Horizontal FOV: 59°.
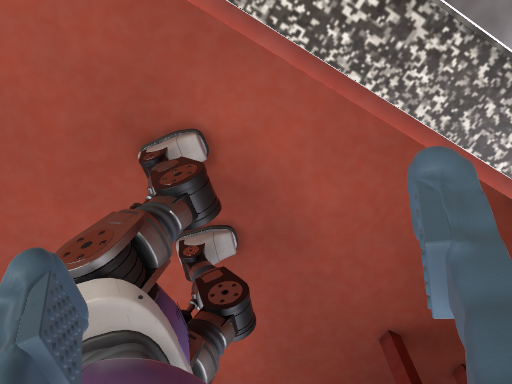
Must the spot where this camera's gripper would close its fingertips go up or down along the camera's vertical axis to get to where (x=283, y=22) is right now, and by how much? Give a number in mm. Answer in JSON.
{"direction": "up", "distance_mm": 145}

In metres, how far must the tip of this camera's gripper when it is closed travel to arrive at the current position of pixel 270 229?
1.351

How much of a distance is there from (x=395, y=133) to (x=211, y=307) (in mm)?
739

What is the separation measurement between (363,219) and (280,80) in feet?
1.759

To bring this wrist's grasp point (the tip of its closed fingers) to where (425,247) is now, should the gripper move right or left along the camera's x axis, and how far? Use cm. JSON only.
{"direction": "right", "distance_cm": 4.1}

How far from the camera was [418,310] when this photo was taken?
5.450 ft

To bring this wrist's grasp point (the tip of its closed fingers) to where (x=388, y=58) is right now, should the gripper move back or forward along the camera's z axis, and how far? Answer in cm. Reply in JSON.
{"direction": "forward", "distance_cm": 23.0}

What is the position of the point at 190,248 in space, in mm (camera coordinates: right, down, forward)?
(-201, 173, 1383)

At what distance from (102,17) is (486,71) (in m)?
1.056

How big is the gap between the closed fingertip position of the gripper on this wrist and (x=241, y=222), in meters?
1.332

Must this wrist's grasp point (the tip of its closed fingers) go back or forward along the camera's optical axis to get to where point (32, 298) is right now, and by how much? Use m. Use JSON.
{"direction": "back", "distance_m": 0.021}

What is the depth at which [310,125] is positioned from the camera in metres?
1.329

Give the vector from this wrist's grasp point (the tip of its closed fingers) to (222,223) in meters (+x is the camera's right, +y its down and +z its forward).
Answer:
(-0.103, 0.088, 1.327)

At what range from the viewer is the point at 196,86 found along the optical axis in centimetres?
126.4

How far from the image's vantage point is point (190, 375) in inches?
24.93

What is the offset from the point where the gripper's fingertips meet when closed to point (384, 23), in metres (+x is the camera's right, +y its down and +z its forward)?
(0.106, -0.145, 0.218)

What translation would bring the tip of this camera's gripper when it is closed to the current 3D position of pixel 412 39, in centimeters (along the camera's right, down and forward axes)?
(13.0, -13.5, 22.4)

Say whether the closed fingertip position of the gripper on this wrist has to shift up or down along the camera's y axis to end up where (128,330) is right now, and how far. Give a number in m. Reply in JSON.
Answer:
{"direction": "down", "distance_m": 0.221}

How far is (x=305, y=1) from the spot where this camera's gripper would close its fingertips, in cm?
26.6

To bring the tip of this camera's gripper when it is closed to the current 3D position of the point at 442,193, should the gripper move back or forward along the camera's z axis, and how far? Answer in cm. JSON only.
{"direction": "back", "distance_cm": 2.8}
